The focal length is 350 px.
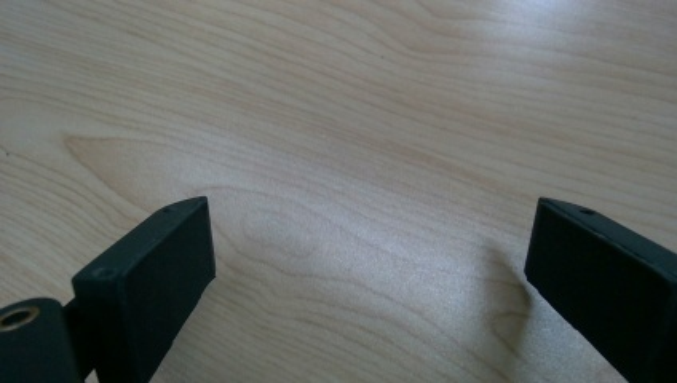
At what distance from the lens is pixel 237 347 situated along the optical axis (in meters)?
0.095

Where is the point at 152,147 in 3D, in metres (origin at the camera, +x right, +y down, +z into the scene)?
(-0.067, -0.016, 0.125)

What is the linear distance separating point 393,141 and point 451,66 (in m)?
0.045

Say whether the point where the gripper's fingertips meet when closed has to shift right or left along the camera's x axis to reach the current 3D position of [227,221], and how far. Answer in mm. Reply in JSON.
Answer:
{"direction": "left", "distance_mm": 45}

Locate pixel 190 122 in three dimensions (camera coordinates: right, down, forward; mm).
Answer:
(-55, -26, 131)

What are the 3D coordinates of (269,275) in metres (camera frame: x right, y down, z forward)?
(-0.021, 0.025, 0.104)

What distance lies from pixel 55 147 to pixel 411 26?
150 millimetres

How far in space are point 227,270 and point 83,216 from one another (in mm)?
54

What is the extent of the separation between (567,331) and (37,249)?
0.528ft

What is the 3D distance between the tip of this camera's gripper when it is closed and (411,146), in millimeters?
31

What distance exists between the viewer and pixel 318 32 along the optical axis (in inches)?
5.97

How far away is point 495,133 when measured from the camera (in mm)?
126

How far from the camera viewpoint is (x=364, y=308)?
0.099 m

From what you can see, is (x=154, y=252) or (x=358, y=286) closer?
(x=154, y=252)

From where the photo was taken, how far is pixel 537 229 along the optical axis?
83 mm

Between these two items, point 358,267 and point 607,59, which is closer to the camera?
point 358,267

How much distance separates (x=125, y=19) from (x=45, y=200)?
92 millimetres

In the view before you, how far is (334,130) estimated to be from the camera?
0.128 meters

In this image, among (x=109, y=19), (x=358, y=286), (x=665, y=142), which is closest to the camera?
(x=358, y=286)

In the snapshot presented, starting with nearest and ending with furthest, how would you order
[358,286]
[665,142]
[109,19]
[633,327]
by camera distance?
[633,327], [358,286], [665,142], [109,19]

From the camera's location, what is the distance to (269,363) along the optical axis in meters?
0.093

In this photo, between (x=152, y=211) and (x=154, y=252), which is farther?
(x=152, y=211)

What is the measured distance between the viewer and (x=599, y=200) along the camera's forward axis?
0.114 metres

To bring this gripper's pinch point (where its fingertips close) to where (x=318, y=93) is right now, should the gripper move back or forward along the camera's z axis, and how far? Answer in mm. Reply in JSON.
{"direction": "forward", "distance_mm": 24}

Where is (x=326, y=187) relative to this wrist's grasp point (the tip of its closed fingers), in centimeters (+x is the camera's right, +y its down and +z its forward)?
(-1.3, -0.8, 0.5)

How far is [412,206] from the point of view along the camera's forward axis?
114mm

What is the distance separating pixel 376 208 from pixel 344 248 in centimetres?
1.7
